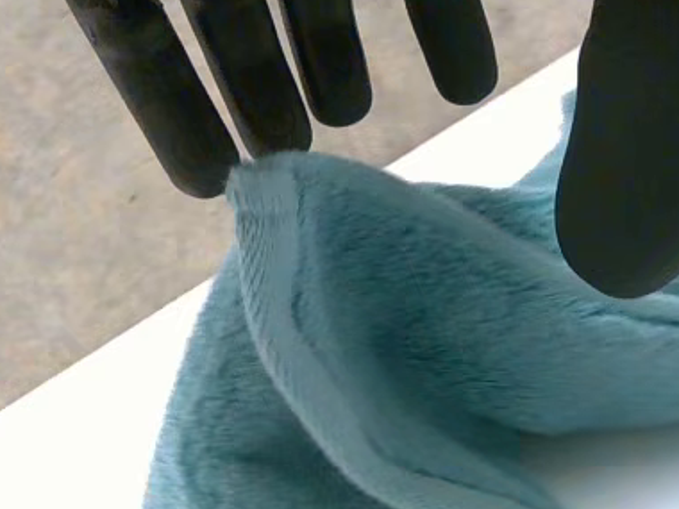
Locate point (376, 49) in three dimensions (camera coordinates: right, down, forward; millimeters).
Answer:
(37, -206, 691)

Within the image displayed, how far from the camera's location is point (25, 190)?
618 mm

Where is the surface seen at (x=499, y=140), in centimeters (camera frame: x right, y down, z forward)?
(15.1, -10.8, 64.8)

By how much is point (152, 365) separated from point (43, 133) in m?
0.222

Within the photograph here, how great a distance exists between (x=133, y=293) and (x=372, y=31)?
1.112 feet

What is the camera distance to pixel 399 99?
0.708 meters

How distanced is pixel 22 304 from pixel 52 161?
0.415ft

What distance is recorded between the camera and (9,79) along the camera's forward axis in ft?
1.965

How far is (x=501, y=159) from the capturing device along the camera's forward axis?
61.0 centimetres

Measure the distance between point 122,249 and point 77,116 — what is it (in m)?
0.122

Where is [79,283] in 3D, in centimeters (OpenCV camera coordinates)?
(-22.8, 2.4, 64.6)

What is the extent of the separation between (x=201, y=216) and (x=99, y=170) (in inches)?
3.82

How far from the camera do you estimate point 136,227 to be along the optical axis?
65.2cm

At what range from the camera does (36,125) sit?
61.2 cm

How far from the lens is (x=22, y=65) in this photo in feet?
1.968

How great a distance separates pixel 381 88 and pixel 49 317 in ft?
1.226

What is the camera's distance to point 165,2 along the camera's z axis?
624mm

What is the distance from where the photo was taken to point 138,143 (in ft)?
2.098
